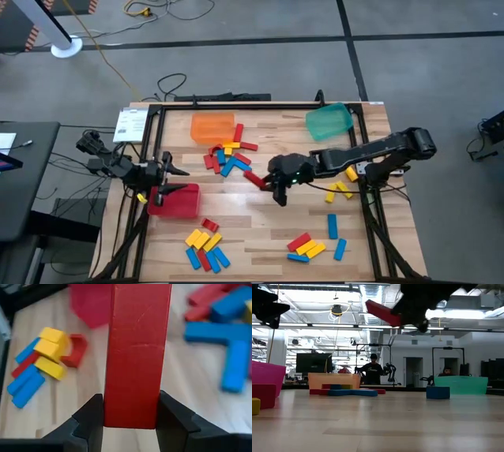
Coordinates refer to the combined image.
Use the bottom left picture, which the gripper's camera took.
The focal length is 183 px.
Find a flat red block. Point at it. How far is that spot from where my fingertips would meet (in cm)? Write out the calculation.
Where the fingertips would meet: at (123, 402), depth ≈ 10.9 cm
Flat red block: at (137, 341), depth ≈ 8.6 cm
Forward = object depth - fingertip depth = 8.6 - 10.9 = -2.3 cm
Right of the fingertips ≈ 0.4 cm
Down from the fingertips ≈ -3.2 cm
Straight-line distance = √(forward² + right² + down²) = √((-2.3)² + 0.4² + (-3.2)²) = 4.0 cm
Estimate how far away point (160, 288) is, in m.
0.08
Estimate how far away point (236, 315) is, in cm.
27.5
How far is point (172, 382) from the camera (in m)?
0.28
